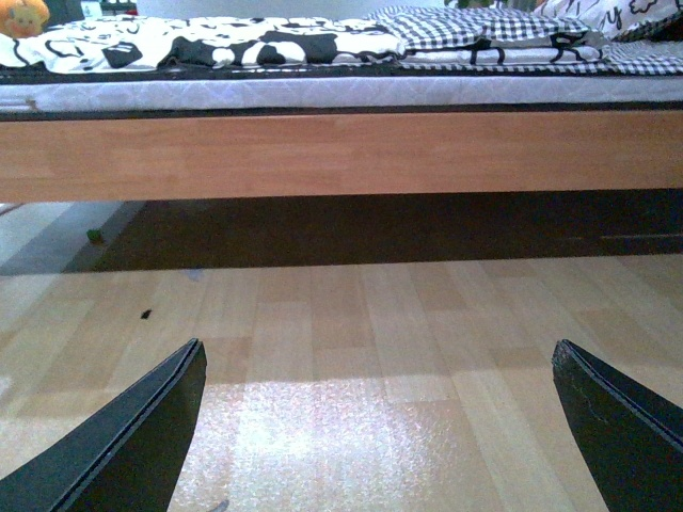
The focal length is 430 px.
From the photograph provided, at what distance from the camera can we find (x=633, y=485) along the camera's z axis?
0.256ft

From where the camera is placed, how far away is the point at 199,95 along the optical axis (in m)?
0.83

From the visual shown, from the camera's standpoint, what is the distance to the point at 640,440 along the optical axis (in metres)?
0.08

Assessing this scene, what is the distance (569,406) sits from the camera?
9.5 centimetres

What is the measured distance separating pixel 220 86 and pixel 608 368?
878 mm

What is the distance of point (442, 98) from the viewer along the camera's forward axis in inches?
33.67

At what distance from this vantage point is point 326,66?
0.88 meters

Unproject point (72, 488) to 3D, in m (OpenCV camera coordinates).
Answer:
(-0.039, 0.033, 0.061)

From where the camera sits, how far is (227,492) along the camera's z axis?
625 millimetres

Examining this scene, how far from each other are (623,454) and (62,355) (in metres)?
1.04

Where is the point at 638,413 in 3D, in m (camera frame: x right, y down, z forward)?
(0.054, 0.028, 0.076)

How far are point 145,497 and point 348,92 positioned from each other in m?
0.85

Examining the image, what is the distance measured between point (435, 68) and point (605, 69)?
1.160 ft

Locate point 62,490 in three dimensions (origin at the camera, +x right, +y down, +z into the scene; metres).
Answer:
(-0.040, 0.033, 0.060)

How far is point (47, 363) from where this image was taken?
2.849 ft

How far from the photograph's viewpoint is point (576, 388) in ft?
0.30
